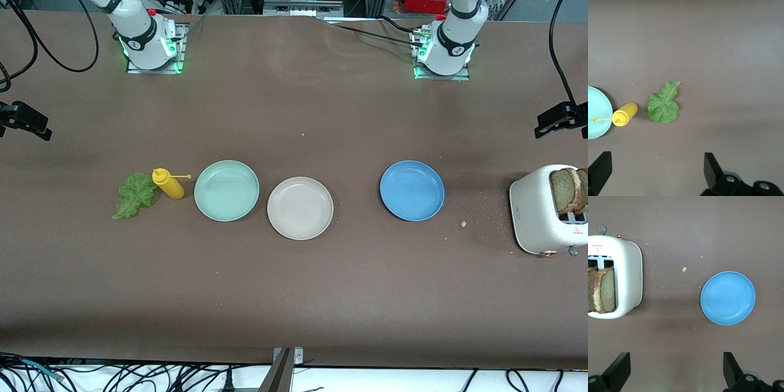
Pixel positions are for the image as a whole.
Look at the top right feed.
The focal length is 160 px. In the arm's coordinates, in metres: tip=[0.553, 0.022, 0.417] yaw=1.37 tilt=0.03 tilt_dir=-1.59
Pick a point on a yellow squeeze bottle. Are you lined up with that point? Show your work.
Yellow squeeze bottle: pixel (624, 114)
Going straight down, the gripper lands at: (669, 101)
Gap right in the picture: about -0.123 m
Gap up in the picture: about -0.019 m
Picture right, in the arm's axes = (cos(yaw), sin(yaw)) = (cos(1.37), sin(1.37)) = (0.199, 0.980)
Picture up, in the arm's axes = (-sin(yaw), cos(yaw)) = (-0.980, 0.199)
Move = gap right * picture right + gap up * picture up = -0.123 * (0.199, 0.980) + (-0.019) * (-0.980, 0.199) = (-0.006, -0.124) m
New position = tip + move = (0.553, 0.022) + (-0.006, -0.124) = (0.547, -0.102) m
Length of the move = sqrt((-0.006)^2 + (-0.124)^2) = 0.124 m
Lined up (within 0.02 m)? 0.124 >= 0.02, so no
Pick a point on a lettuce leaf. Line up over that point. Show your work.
Lettuce leaf: pixel (665, 104)
Going straight down, the gripper lands at: (669, 101)
Gap right in the picture: about -0.013 m
Gap up in the picture: about -0.010 m
Picture right, in the arm's axes = (cos(yaw), sin(yaw)) = (cos(1.37), sin(1.37)) = (0.199, 0.980)
Picture up, in the arm's axes = (-sin(yaw), cos(yaw)) = (-0.980, 0.199)
Move = gap right * picture right + gap up * picture up = -0.013 * (0.199, 0.980) + (-0.010) * (-0.980, 0.199) = (0.007, -0.015) m
New position = tip + move = (0.553, 0.022) + (0.007, -0.015) = (0.560, 0.007) m
Length of the move = sqrt(0.007^2 + (-0.015)^2) = 0.017 m
Lined up before moving (within 0.02 m)? 0.017 < 0.02, so yes
